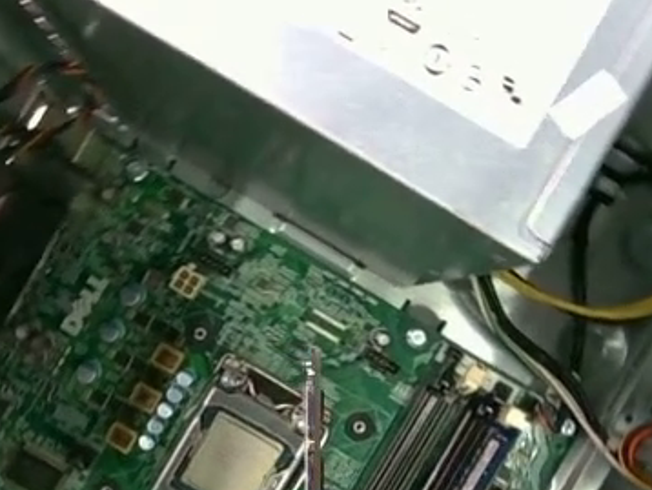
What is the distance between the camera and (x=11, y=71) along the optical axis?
21.9 cm

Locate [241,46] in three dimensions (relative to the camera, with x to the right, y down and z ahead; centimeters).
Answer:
(-1.8, -4.1, 15.6)

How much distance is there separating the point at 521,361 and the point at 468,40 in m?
0.170

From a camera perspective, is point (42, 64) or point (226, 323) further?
point (226, 323)

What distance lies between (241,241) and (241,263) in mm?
12

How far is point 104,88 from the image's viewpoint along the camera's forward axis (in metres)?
0.243

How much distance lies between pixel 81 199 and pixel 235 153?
92 mm

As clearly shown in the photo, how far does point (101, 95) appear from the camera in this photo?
262 mm

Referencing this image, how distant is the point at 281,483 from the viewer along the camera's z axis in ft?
0.921

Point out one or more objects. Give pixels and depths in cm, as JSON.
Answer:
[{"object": "blue label", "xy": [474, 478], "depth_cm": 27.5}, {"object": "processor socket", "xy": [232, 467], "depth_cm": 27.8}, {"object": "silver power supply", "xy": [328, 46], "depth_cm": 15.8}]

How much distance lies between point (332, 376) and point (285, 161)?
0.395 ft

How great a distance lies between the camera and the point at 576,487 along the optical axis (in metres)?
0.301

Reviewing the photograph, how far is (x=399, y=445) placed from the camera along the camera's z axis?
0.936 ft

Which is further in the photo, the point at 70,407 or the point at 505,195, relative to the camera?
the point at 70,407

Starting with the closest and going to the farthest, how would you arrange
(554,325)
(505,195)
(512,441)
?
(505,195)
(512,441)
(554,325)

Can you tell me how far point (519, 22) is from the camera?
0.162 metres

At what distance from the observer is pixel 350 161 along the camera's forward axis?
0.163 meters

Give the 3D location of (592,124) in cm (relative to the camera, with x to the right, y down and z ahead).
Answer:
(5.6, -2.5, 16.1)
